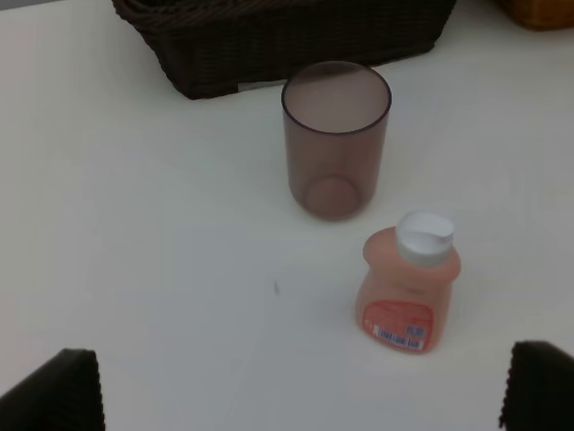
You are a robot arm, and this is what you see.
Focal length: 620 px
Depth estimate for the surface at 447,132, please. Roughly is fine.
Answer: 52 cm
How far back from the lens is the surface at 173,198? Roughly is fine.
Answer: 48 cm
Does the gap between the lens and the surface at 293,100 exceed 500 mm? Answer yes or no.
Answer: no
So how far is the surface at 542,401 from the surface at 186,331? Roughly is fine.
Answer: 32 cm
